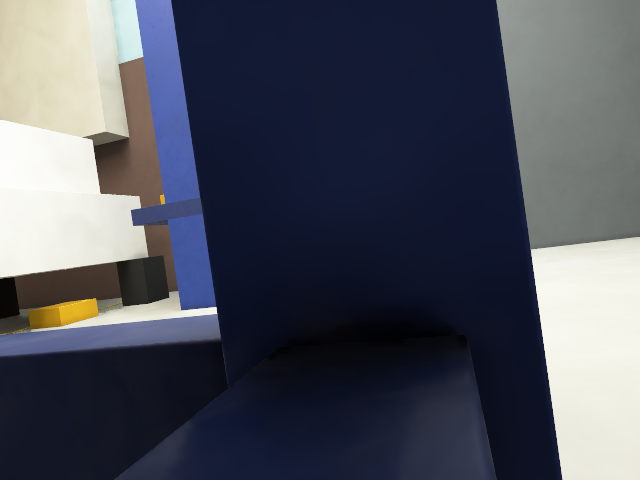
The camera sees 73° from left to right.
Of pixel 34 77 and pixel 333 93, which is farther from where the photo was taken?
pixel 34 77

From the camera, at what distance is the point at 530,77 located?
3157mm

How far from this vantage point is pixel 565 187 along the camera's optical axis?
3.13m

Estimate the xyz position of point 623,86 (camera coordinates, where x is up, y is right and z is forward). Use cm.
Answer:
(106.2, 210.0, 300.3)

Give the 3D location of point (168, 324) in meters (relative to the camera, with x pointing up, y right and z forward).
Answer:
(-0.043, -0.078, 0.222)

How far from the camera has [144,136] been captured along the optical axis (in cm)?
406.5

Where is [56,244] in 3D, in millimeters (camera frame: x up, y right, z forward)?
(-28, -1649, 2716)

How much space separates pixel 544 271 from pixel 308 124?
7.439 ft

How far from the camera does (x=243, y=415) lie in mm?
89

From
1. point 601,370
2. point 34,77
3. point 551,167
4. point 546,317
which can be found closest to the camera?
point 601,370

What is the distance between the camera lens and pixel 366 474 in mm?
61

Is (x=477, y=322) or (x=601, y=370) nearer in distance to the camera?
(x=477, y=322)

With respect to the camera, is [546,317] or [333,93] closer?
[333,93]

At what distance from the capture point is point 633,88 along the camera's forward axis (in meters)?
2.99

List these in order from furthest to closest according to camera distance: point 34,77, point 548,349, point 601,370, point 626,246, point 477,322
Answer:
point 34,77 → point 626,246 → point 548,349 → point 601,370 → point 477,322

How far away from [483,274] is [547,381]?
1.34 inches

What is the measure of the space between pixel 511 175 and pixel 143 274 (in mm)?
3467

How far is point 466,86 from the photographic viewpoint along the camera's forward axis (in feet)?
0.40

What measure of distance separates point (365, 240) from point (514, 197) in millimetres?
43

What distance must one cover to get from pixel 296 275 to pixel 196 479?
0.08m

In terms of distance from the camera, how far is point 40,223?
2628 millimetres

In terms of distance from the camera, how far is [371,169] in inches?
5.12

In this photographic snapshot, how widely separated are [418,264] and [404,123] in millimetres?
42
